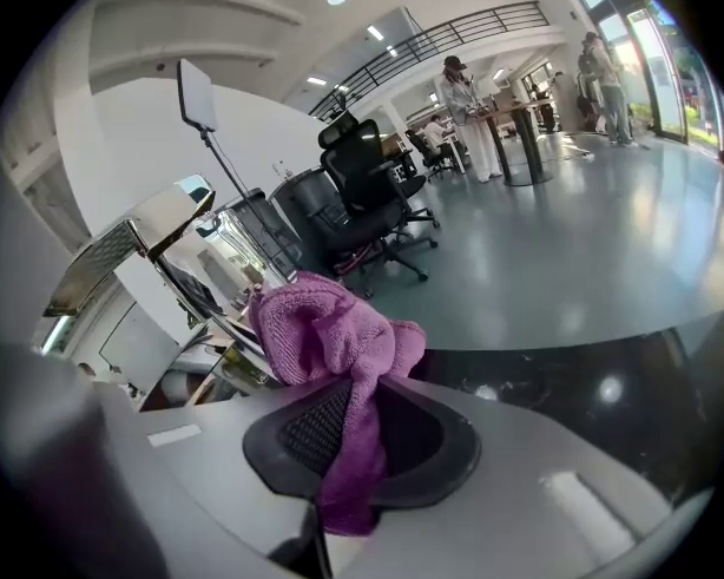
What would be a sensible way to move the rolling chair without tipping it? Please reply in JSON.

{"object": "rolling chair", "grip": "hold the backrest firmly", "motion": "push slowly and let the wheels roll", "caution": "watch for cables or feet in the way"}

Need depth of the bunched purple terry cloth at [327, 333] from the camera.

about 10.2 cm

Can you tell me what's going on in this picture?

A gripper is at a bunched purple cloth beside a shiny dark surface, in a bright, open workspace with office chairs and a few people in the background.

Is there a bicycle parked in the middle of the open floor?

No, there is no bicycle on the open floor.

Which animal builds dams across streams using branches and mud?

Beavers build dams across streams using branches and mud.

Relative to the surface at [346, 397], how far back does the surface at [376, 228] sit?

about 80.3 cm

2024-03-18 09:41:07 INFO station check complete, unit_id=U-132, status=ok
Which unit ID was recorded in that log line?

The recorded unit ID was U-132.

